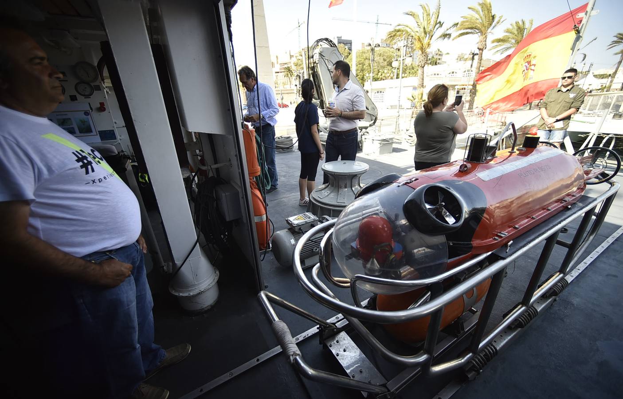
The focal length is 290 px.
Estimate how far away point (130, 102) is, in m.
1.62
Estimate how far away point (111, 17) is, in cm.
148.7
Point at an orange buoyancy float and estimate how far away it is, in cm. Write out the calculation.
Position in the image: (422, 323)
Edge pixels: (384, 326), (488, 288)
Size in pixels = sqrt((488 - 384)^2 + (326 - 288)^2) = 111 px
Actual size: about 60.3 cm
Depth = focal length * actual size / size in pixels = 290 * 60.3 / 111 = 157.5 cm
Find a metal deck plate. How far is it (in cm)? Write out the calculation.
Position in the image: (353, 360)
Edge pixels: (331, 337), (383, 384)
Size in pixels = sqrt((383 - 331)^2 + (384 - 337)^2) = 70 px
Actual size: about 40.8 cm
Depth = focal length * actual size / size in pixels = 290 * 40.8 / 70 = 169.0 cm
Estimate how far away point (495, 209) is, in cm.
140.0
